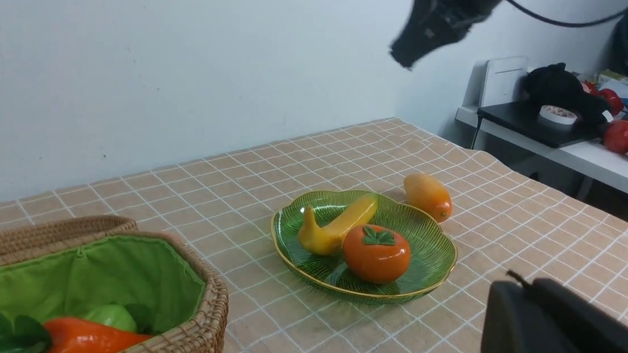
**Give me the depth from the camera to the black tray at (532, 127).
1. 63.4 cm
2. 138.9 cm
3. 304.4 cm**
2

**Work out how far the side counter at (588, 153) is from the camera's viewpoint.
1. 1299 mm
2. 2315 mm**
1

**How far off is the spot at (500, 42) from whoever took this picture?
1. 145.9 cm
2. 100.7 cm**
1

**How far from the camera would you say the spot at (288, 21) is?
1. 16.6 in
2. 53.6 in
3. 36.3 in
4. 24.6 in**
3

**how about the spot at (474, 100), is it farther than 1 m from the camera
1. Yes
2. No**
1

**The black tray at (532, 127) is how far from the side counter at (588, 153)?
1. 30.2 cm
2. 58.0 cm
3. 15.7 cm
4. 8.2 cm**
3

